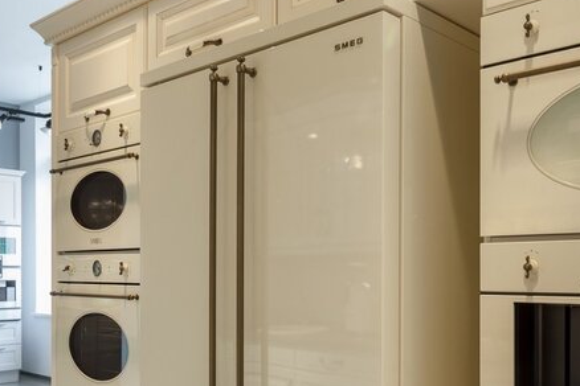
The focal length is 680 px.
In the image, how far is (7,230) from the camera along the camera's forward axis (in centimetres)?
805

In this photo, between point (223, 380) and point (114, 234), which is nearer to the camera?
point (223, 380)

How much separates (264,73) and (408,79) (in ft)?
1.30

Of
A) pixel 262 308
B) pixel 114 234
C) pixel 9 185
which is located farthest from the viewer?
pixel 9 185

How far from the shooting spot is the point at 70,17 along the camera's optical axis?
295 cm

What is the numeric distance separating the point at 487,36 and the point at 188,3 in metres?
1.22

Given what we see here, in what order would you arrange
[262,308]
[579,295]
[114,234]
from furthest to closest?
1. [114,234]
2. [262,308]
3. [579,295]

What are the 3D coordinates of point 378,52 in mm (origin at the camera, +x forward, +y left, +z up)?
(1597, -199, 310)

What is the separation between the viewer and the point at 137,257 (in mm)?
2514

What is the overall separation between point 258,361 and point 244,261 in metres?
0.27

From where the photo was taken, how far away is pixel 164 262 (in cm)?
207

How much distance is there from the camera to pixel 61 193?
2.97 meters

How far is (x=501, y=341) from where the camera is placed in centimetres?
150

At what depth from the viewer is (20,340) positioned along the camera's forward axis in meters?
8.05

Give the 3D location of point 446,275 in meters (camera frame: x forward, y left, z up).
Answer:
(1.72, -0.40, -0.21)

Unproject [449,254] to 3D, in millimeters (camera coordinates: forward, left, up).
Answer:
(1737, -409, -162)

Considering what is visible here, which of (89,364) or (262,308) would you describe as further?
(89,364)

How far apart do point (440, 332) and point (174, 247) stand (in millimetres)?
831

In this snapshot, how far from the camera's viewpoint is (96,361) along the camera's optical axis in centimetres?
265

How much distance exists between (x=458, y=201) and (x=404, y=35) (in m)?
0.45

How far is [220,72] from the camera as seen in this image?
6.46 feet

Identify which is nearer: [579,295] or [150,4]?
[579,295]

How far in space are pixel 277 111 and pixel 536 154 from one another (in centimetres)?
65
